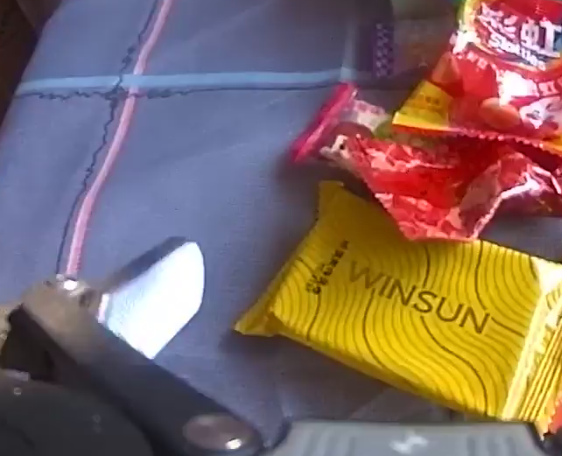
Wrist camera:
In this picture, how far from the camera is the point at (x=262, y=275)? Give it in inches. about 10.1 inches
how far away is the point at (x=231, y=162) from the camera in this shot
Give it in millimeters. about 282 millimeters
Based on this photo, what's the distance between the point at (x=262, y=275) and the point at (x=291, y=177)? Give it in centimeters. about 4.5 centimeters
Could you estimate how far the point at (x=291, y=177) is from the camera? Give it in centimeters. about 27.2 centimeters
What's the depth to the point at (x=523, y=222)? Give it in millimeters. about 242 millimeters
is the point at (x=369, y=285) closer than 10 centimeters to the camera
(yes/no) no
